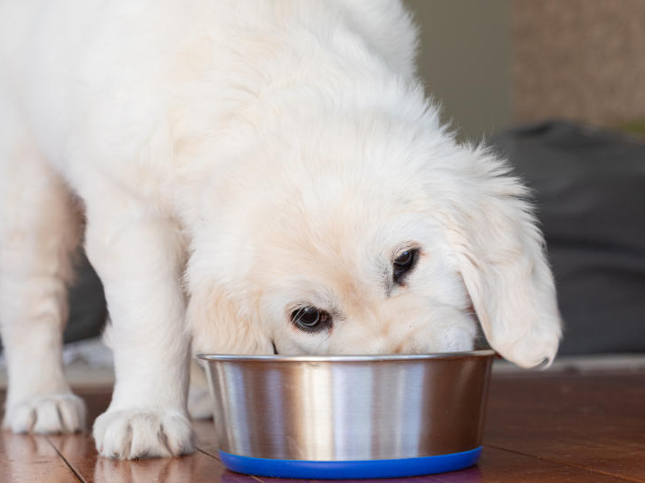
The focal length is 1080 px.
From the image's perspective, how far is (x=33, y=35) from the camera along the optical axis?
2.36 m

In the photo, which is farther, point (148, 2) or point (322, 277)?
point (148, 2)

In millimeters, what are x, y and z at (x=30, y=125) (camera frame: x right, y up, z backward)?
(-663, 263, -2441)

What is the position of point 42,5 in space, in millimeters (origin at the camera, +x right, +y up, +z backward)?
(-623, 525, -2398)

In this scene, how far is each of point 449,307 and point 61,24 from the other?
1.07 m

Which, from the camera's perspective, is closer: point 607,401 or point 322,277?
point 322,277

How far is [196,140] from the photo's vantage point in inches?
69.0

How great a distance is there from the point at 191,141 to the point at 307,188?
30 cm

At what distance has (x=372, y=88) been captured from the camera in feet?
5.82

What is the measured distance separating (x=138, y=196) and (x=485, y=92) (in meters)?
6.61

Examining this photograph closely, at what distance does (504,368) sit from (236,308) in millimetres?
2068

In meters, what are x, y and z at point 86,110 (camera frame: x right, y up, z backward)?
(-0.42, 0.23, -1.93)

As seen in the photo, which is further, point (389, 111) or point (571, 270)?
point (571, 270)

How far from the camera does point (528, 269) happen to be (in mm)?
1694

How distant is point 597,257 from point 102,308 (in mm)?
1858

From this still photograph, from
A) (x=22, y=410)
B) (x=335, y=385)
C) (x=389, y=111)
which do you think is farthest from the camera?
(x=22, y=410)

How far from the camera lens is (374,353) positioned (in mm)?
1548

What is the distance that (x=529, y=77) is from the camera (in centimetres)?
791

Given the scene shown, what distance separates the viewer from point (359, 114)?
167 centimetres

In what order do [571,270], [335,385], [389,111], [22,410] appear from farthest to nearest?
1. [571,270]
2. [22,410]
3. [389,111]
4. [335,385]

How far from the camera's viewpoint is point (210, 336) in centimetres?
168

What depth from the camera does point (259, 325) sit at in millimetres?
1629

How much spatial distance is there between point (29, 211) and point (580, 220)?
219cm
